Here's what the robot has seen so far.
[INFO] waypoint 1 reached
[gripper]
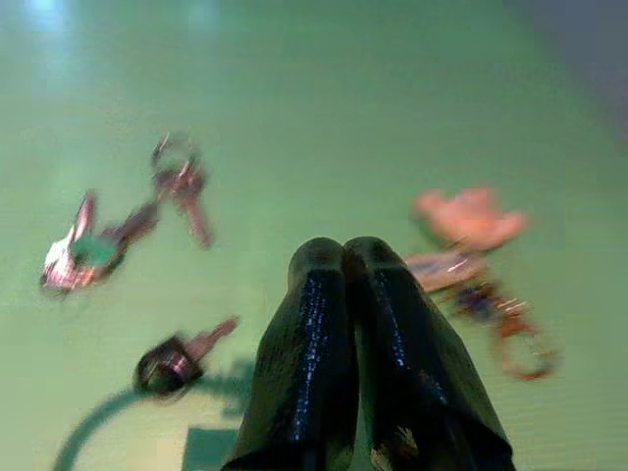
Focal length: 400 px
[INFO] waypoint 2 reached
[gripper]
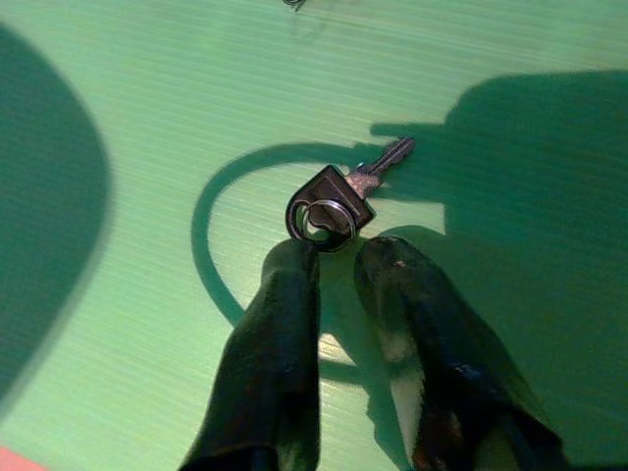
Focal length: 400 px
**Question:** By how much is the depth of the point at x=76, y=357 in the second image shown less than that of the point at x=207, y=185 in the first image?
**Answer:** 0.065 meters

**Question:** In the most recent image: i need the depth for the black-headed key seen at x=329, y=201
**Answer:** 0.111 meters

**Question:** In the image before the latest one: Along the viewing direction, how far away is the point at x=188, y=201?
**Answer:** 0.197 meters

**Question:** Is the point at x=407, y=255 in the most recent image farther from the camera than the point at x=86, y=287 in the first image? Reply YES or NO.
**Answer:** NO

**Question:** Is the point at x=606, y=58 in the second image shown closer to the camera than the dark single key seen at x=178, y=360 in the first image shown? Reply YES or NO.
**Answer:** YES

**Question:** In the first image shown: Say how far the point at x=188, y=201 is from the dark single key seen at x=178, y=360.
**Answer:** 0.079 meters

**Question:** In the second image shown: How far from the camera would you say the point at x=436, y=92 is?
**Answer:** 0.104 meters

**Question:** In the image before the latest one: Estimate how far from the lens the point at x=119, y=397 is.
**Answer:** 0.143 meters

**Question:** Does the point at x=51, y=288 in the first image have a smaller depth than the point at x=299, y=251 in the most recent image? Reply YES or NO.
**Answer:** NO

